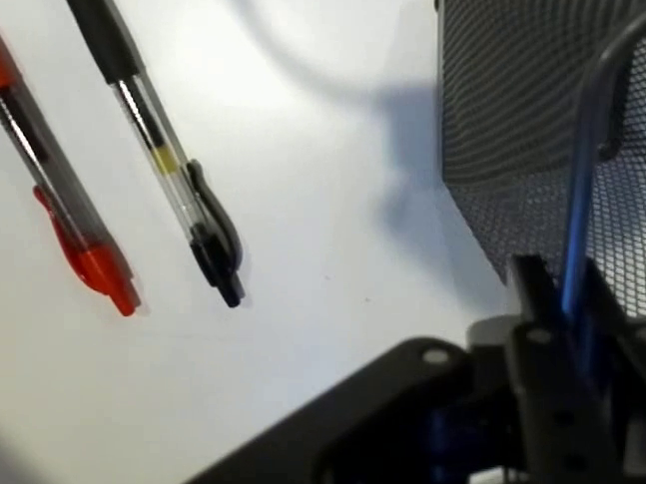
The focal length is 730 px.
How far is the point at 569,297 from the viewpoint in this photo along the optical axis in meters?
0.143

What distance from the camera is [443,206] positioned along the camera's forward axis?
26.9 cm

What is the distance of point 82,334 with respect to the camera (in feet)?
0.962

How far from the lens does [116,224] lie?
27.6 cm

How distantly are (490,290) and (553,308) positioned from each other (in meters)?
0.143

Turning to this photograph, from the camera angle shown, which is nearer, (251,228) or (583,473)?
(583,473)

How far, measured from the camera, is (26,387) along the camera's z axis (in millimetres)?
302

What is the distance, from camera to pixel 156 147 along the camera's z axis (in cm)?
25.9

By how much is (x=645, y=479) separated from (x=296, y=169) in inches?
7.52

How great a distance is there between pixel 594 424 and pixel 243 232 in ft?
0.641

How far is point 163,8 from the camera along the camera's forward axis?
249mm

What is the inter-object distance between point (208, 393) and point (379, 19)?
0.524 feet

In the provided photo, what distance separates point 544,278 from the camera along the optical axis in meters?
0.151

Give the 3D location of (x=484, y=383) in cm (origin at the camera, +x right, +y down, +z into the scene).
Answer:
(2.7, 2.4, 12.1)

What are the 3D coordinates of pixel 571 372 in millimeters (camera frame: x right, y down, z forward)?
(39, 21, 111)

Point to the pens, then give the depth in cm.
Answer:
[17,119], 25.7 cm

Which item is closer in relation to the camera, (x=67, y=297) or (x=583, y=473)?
(x=583, y=473)

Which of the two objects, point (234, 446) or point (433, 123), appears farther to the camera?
point (234, 446)
